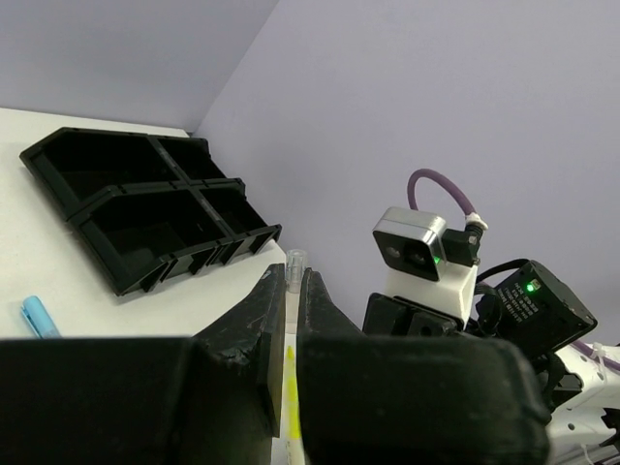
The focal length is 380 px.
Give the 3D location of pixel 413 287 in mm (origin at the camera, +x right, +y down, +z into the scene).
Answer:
(67, 33, 249)

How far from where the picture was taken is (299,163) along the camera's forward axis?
809 mm

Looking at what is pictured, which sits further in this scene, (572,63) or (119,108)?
(119,108)

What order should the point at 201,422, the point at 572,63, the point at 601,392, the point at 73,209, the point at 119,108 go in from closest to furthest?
the point at 201,422 → the point at 601,392 → the point at 73,209 → the point at 572,63 → the point at 119,108

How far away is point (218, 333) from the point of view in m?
0.082

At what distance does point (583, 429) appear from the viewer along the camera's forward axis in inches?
16.85

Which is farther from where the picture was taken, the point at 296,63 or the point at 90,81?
the point at 296,63

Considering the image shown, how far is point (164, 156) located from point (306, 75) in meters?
0.342

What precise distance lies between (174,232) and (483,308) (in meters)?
0.489

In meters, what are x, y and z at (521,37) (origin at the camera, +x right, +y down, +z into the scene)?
(0.335, -0.315, 0.596)

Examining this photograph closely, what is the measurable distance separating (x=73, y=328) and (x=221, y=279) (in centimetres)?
24.1

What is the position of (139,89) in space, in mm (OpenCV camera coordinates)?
(-324, -277, 714)

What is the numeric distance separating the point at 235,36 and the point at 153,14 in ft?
0.636

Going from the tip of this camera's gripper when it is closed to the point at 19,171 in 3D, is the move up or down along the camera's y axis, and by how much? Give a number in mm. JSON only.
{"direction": "up", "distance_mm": 103}

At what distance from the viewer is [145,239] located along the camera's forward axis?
569 millimetres

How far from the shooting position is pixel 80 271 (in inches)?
18.34

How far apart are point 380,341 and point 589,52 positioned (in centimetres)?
72.3

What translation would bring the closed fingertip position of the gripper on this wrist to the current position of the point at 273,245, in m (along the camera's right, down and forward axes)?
(-0.070, 0.003, 0.649)

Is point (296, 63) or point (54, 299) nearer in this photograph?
point (54, 299)

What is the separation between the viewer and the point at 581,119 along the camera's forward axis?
576mm

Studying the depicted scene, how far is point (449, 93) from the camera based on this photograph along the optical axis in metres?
0.659

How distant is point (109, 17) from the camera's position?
0.573 metres

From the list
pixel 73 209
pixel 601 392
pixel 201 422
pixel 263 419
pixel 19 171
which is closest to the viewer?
pixel 201 422

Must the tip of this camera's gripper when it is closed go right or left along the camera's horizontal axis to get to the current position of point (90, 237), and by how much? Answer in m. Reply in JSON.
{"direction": "left", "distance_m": 0.264}

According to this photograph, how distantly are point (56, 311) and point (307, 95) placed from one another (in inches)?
23.10

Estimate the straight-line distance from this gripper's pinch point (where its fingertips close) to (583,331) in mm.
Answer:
231

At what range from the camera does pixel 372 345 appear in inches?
1.35
